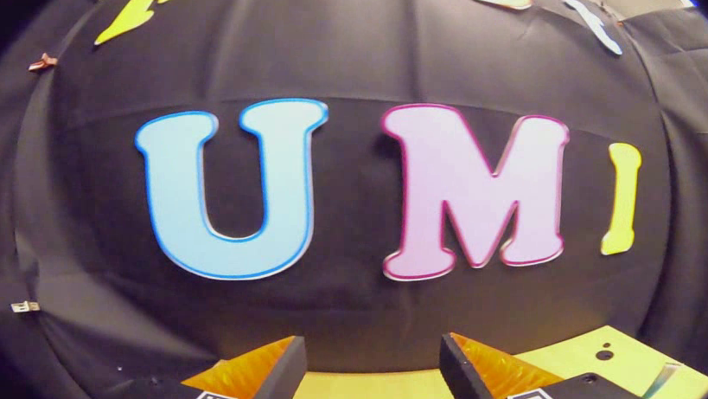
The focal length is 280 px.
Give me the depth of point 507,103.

0.402 m

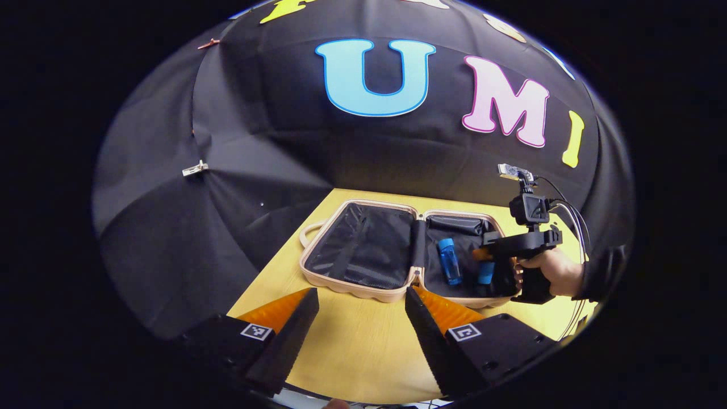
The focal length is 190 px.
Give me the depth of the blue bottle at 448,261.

0.371 m

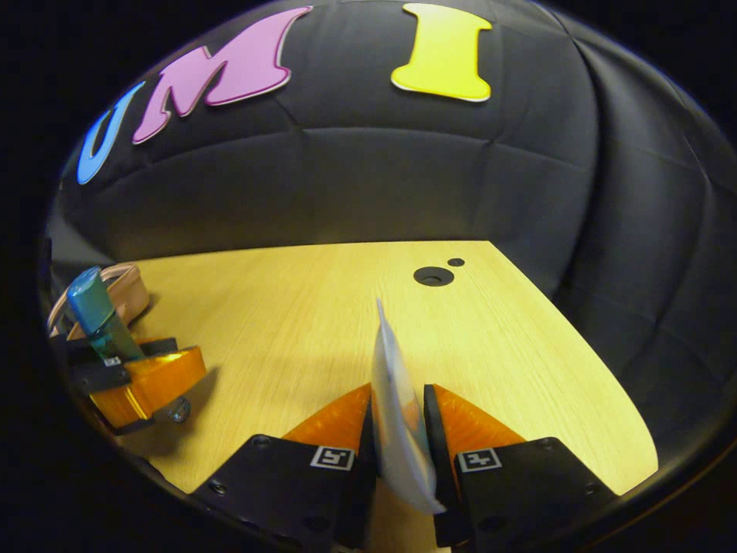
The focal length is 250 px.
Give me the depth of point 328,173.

0.365 m

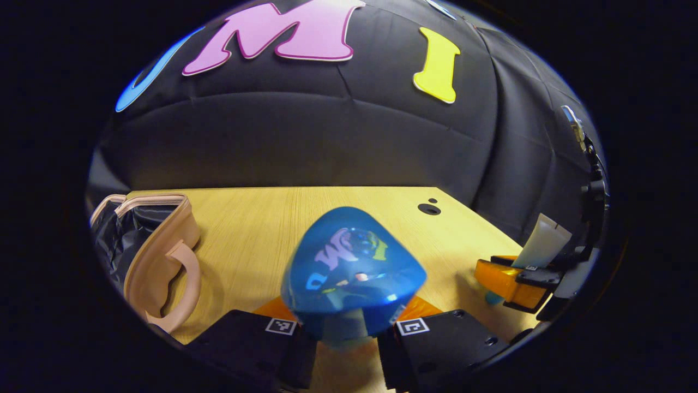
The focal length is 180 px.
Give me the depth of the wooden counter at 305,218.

0.313 m

